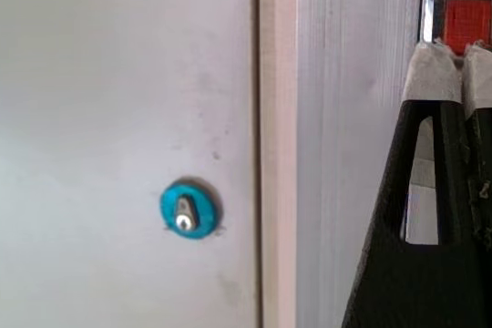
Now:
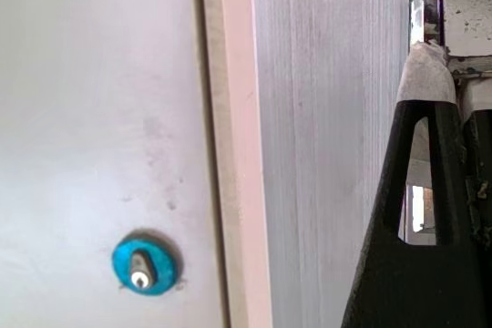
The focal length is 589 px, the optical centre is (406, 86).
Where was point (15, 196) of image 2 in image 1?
[80, 136]
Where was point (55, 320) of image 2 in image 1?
[106, 253]
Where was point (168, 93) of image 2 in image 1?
[220, 51]
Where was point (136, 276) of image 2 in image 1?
[180, 219]
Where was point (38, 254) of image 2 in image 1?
[96, 192]
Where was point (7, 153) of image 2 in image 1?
[76, 96]
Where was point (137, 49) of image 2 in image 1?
[196, 9]
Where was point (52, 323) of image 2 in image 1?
[103, 257]
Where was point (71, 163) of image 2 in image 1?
[131, 110]
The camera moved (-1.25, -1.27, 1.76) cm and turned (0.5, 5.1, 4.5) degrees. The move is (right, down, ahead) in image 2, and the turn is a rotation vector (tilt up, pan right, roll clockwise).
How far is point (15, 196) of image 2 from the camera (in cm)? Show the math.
In image 1: (80, 136)
Lens distortion: small
Corrected for the turn = (80, 136) rotated by (-0.5, -5.1, -4.5) degrees = (13, 173)
Shift in y = 173 − 196 = -23 px
Pixels from centre = 173 − 86 = 87 px
Depth = (focal length × move down − pixels from centre × move ahead) ÷ shift = (589 × (-1.27) − 87 × 1.76) ÷ (-23) = (-748.03 − 153.12) ÷ (-23) = -901.15 ÷ (-23) = 39.2 cm
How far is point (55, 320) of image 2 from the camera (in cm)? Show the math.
In image 1: (106, 253)
Lens distortion: small
Corrected for the turn = (106, 253) rotated by (-0.5, -5.1, -4.5) degrees = (51, 294)
Shift in y = 294 − 320 = -26 px
Pixels from centre = 294 − 86 = 208 px
Depth = (focal length × move down − pixels from centre × move ahead) ÷ shift = (589 × (-1.27) − 208 × 1.76) ÷ (-26) = (-748.03 − 366.08) ÷ (-26) = -1114.11 ÷ (-26) = 42.9 cm
